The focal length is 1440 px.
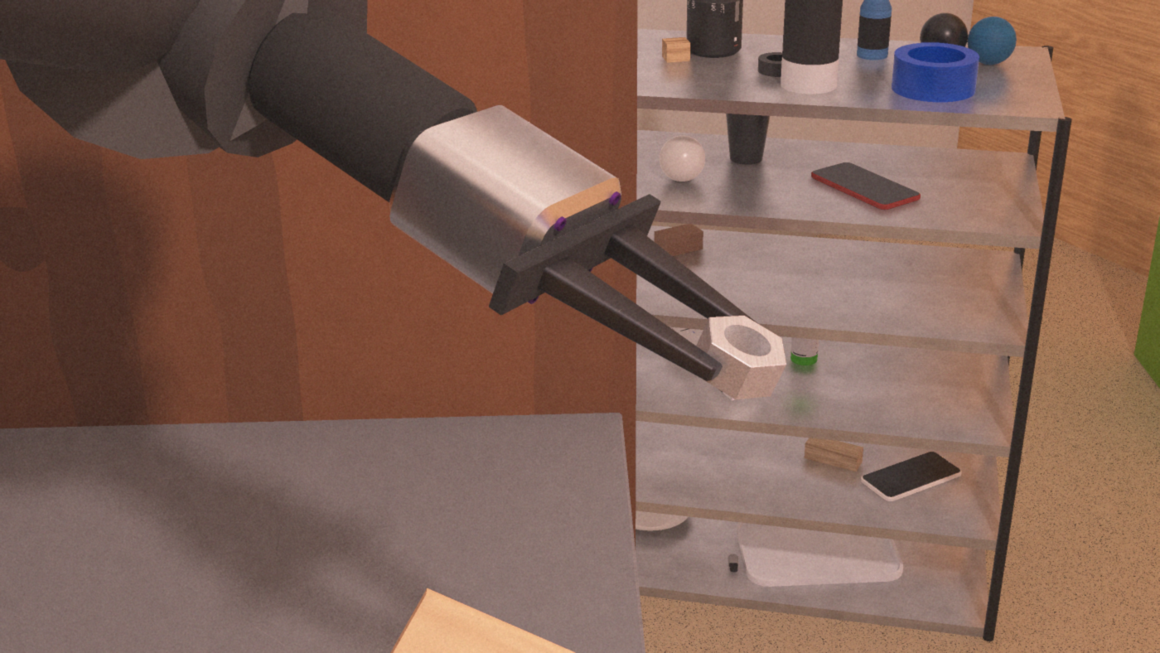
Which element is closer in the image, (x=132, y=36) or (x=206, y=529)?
(x=132, y=36)

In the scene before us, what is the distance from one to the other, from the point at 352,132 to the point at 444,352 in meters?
0.496

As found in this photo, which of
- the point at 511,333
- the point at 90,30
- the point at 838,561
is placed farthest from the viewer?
the point at 838,561

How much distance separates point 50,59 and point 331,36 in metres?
0.097

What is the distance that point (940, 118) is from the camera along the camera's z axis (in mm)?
1868

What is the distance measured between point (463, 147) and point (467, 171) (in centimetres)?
1.1

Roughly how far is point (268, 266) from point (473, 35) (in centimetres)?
21.0

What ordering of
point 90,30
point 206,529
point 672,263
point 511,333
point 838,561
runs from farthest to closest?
point 838,561, point 511,333, point 206,529, point 672,263, point 90,30

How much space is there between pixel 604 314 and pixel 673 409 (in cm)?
171.8

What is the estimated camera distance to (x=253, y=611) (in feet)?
2.706

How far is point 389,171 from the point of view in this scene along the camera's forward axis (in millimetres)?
496

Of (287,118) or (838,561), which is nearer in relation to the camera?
(287,118)

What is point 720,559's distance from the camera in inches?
93.74

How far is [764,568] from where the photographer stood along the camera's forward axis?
2353mm

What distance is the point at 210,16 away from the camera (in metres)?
0.500

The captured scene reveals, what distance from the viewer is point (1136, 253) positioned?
11.001 ft

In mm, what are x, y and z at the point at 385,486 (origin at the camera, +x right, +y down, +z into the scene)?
(-126, 104, 936)

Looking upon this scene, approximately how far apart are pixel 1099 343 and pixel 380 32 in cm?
250.9

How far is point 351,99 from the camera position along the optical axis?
0.499 metres

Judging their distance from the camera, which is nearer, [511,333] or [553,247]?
[553,247]

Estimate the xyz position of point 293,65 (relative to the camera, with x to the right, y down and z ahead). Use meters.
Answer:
(-0.101, -0.092, 0.508)

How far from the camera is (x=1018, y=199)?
6.650 ft

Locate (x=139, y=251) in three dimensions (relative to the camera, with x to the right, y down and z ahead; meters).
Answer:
(-0.290, -0.049, 0.948)
